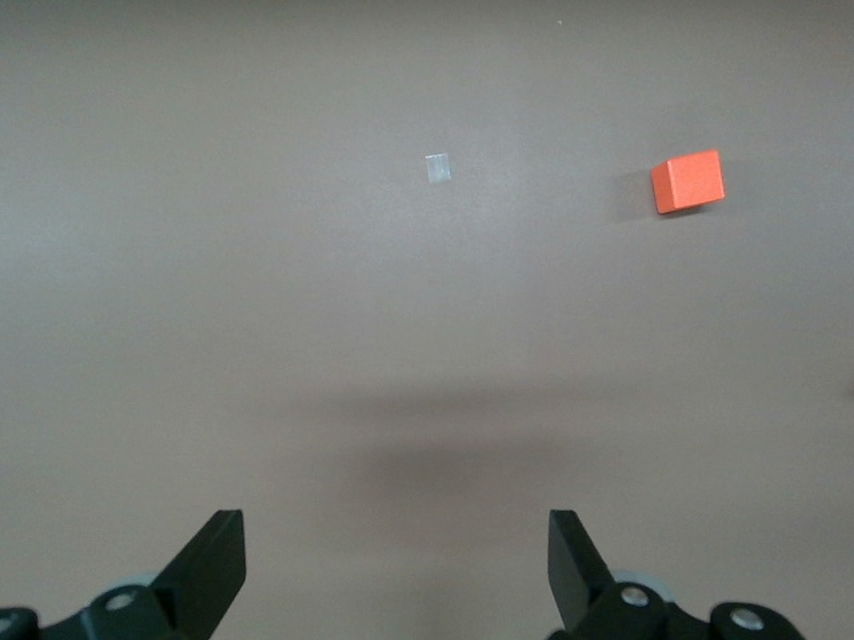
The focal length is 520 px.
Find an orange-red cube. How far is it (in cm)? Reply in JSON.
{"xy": [686, 180], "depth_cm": 51.4}
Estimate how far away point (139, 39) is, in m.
0.573
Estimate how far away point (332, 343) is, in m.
0.590
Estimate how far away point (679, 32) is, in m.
0.537
